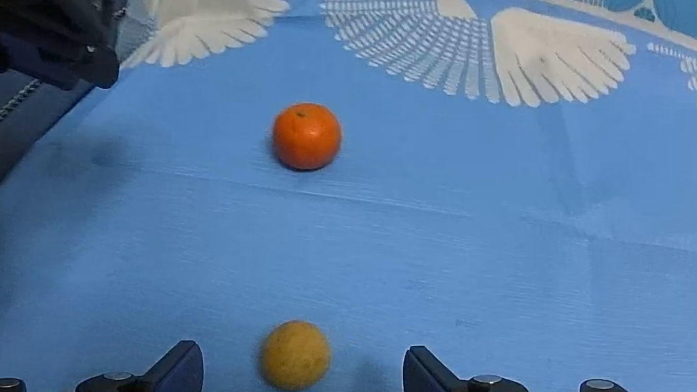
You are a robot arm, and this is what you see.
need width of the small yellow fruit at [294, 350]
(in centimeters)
2.6 cm
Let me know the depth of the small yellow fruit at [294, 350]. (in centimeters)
18.9 cm
